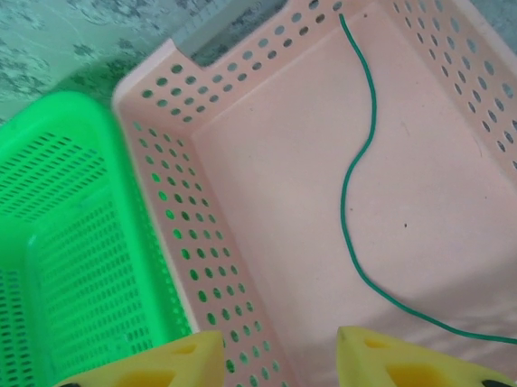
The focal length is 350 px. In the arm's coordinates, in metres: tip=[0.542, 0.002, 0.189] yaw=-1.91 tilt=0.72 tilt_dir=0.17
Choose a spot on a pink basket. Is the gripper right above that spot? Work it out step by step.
Pink basket: pixel (243, 143)
Going straight down, the gripper lands at: (373, 300)
Offset right in the image: about -0.097 m
Offset up in the image: about 0.127 m
Image right, in the arm's axes = (cos(yaw), sin(yaw)) = (cos(-1.91), sin(-1.91)) = (-0.333, -0.943)
Image up, in the arm's axes = (-sin(yaw), cos(yaw)) = (0.943, -0.333)
Move = offset right * image right + offset up * image up = -0.097 * (-0.333, -0.943) + 0.127 * (0.943, -0.333) = (0.152, 0.049) m
Target = tip + move = (0.542, 0.002) + (0.152, 0.049) = (0.694, 0.051) m
Length of the move = sqrt(0.152^2 + 0.049^2) = 0.160 m
Lined up (within 0.02 m)? 0.160 >= 0.02, so no
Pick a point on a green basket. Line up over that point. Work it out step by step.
Green basket: pixel (80, 292)
Going straight down, the gripper lands at: (373, 300)
Offset right in the image: about -0.283 m
Offset up in the image: about 0.003 m
Image right, in the arm's axes = (cos(yaw), sin(yaw)) = (cos(-1.91), sin(-1.91)) = (-0.333, -0.943)
Image up, in the arm's axes = (-sin(yaw), cos(yaw)) = (0.943, -0.333)
Move = offset right * image right + offset up * image up = -0.283 * (-0.333, -0.943) + 0.003 * (0.943, -0.333) = (0.097, 0.266) m
Target = tip + move = (0.542, 0.002) + (0.097, 0.266) = (0.639, 0.268) m
Length of the move = sqrt(0.097^2 + 0.266^2) = 0.283 m
Lined up already (within 0.02 m)? 0.283 >= 0.02, so no
